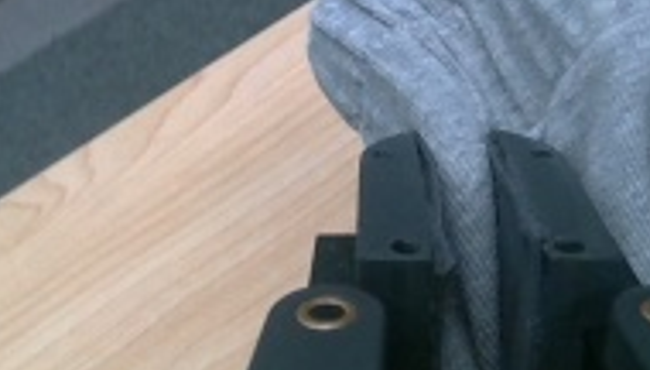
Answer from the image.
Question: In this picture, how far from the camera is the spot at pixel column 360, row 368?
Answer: 6.3 centimeters.

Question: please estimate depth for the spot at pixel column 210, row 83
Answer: 32.2 centimeters.

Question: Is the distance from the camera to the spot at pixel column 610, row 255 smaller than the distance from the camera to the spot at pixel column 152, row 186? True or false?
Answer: True.

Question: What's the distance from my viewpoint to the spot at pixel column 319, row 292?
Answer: 7.4 centimeters.

